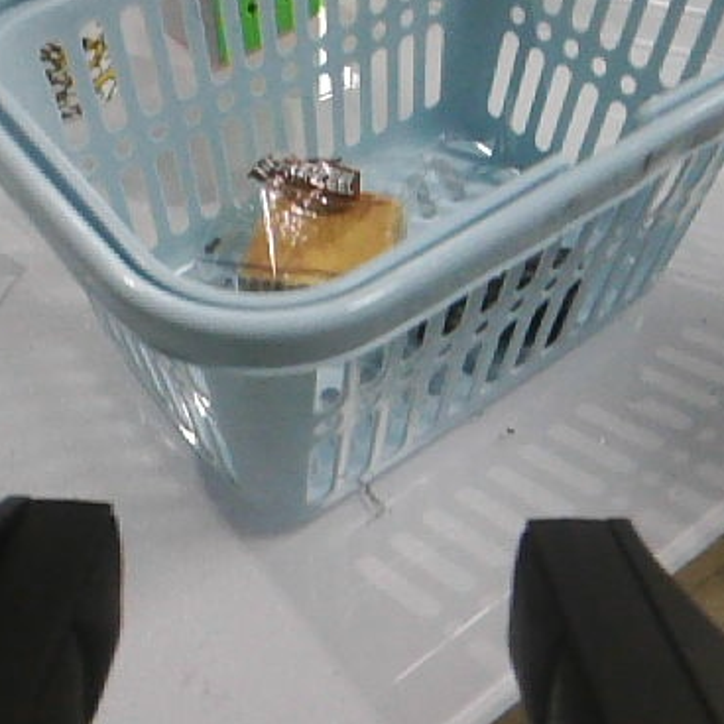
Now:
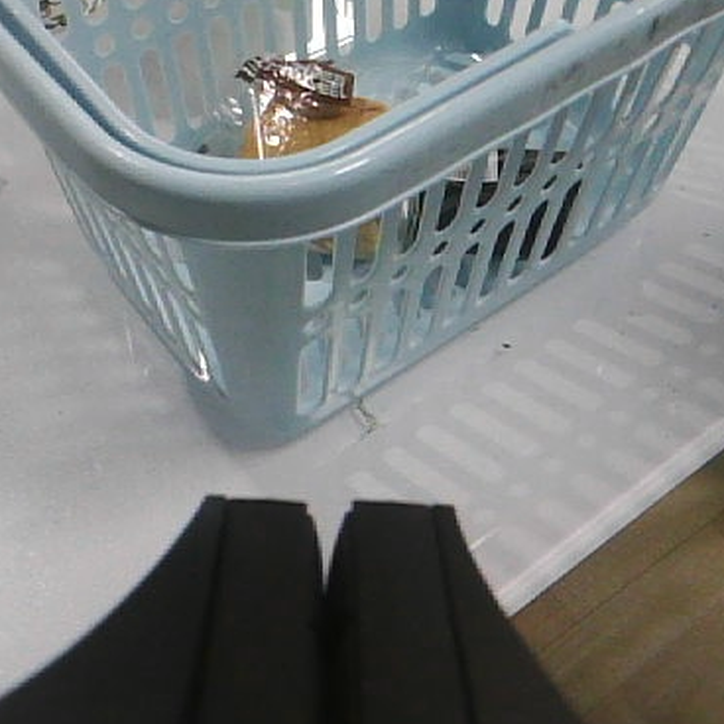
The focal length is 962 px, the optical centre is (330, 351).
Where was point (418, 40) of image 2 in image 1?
[422, 130]
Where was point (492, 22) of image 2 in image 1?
[495, 114]
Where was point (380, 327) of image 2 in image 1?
[388, 420]
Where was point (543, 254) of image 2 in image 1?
[546, 344]
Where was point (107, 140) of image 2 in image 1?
[132, 277]
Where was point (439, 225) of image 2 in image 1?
[445, 329]
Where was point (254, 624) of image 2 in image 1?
on the gripper
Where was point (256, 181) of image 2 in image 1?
[273, 319]
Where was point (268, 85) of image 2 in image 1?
[279, 183]
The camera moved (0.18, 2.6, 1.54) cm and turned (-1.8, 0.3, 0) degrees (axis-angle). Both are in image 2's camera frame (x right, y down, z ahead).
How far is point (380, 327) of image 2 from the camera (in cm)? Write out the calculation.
In image 1: (388, 420)
Lens distortion: small
Corrected for the turn = (388, 420) rotated by (1.8, -0.3, 0) degrees = (383, 390)
Parallax in y = 390 − 327 = 63 px
Pixels from centre = 390 − 351 = 39 px
Depth = (focal length × move down − pixels from centre × move ahead) / parallax = (962 × 2.6 − 39 × 1.54) / 63 = (2501.2 − 60.06) / 63 = 2441.14 / 63 = 38.7 cm
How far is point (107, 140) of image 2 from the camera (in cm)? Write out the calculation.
In image 1: (132, 277)
Lens distortion: small
Corrected for the turn = (132, 277) rotated by (1.8, -0.3, 0) degrees = (126, 246)
Parallax in y = 246 − 140 = 106 px
Pixels from centre = 246 − 351 = -105 px
Depth = (focal length × move down − pixels from centre × move ahead) / parallax = (962 × 2.6 − (-105) × 1.54) / 106 = (2501.2 − (-161.7)) / 106 = 2662.9 / 106 = 25.1 cm
